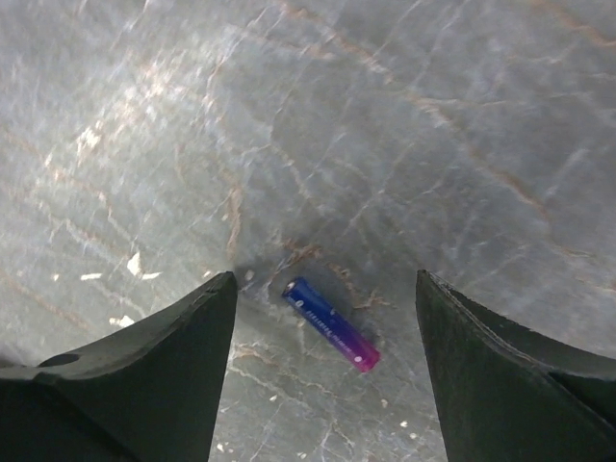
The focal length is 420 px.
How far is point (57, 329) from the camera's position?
6.48 inches

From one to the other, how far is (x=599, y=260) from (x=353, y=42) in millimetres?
121

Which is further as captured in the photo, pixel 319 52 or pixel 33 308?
pixel 33 308

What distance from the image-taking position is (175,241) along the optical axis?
15.4cm

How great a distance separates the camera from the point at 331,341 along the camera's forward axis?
0.157 m

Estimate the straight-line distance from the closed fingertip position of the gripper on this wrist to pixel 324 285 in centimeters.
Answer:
0.8

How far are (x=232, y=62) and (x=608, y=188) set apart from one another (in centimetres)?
14.0

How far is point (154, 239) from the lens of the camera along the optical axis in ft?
0.506

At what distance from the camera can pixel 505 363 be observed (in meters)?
0.071

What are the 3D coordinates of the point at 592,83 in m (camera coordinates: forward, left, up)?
(0.136, -0.097, 0.050)

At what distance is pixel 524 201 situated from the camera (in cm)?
14.7

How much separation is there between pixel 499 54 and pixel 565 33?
23mm

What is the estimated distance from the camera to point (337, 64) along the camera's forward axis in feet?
0.451

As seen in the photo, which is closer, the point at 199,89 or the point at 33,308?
the point at 199,89

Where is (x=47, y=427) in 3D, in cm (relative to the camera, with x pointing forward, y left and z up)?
(5.6, 3.4, -2.6)

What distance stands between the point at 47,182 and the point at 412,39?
135mm

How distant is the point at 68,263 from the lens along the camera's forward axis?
158 mm

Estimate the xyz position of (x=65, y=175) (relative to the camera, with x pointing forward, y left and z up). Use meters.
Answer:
(0.149, 0.085, 0.019)

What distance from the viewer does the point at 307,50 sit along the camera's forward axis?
0.137 metres

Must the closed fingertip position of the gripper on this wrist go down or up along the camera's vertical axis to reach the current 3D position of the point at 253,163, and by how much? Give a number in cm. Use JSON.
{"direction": "up", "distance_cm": 4.1}

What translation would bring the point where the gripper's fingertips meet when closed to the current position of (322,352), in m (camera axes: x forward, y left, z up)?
(0.015, 0.000, -0.031)

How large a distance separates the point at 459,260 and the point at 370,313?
1.55 inches

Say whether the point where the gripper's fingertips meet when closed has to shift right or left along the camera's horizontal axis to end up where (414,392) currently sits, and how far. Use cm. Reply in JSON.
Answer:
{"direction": "right", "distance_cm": 3.7}

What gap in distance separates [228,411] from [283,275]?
6.4cm
